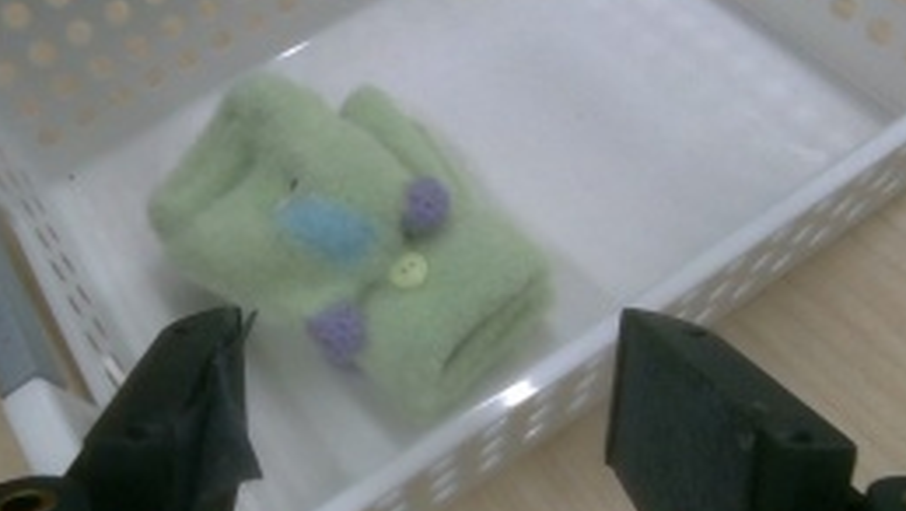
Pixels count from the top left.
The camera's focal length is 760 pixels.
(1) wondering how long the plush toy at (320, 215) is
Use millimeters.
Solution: 116 mm
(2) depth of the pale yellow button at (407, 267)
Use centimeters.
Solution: 21.9 cm
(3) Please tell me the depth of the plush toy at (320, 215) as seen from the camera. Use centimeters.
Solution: 21.0 cm
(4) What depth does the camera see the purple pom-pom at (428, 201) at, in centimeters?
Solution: 21.6 cm
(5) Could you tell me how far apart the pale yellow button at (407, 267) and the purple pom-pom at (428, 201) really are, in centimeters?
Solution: 2.0 cm
